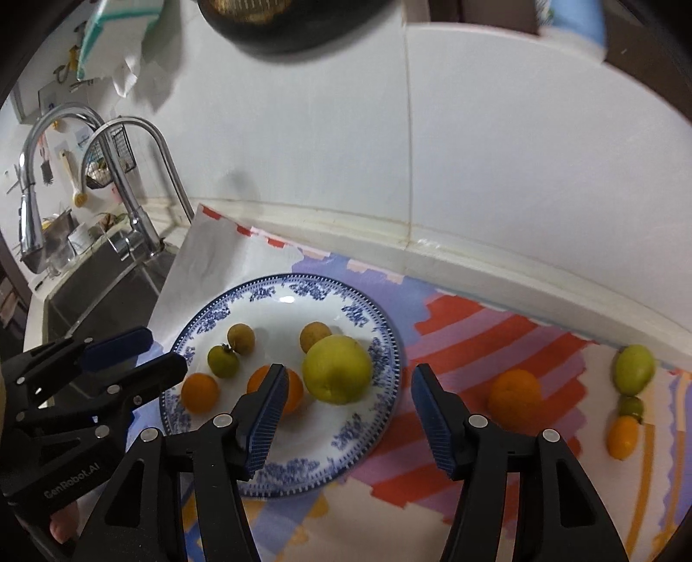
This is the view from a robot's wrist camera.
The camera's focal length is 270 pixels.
Give the range difference of the blue-patterned white plate located at x=381, y=328 relative to the large yellow-green fruit located at x=337, y=369.
A) 5.6 centimetres
B) 17.6 centimetres
C) 31.1 centimetres
D) 9.9 centimetres
-> A) 5.6 centimetres
Give the range difference of the small green fruit located at x=222, y=361 relative to the surface at x=318, y=355.
A) 20.8 centimetres
B) 2.7 centimetres
C) 5.4 centimetres
D) 10.6 centimetres
-> B) 2.7 centimetres
